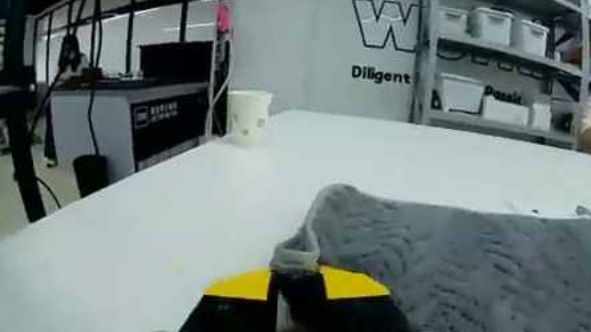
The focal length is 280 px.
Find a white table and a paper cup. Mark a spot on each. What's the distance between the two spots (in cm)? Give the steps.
White table: pixel (129, 252), depth: about 16.2 cm
Paper cup: pixel (249, 116), depth: about 43.3 cm
Offset across the image: about 12.9 cm
Depth offset = 43.3 - 16.2 = 27.1 cm
Distance = sqrt(offset across the image^2 + depth offset^2) = sqrt(12.9^2 + 27.1^2) = 30.0 cm
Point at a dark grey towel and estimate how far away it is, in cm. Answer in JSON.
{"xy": [501, 266], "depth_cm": 14.0}
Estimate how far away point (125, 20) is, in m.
3.288
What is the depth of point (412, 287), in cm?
13.8
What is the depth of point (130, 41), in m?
3.352
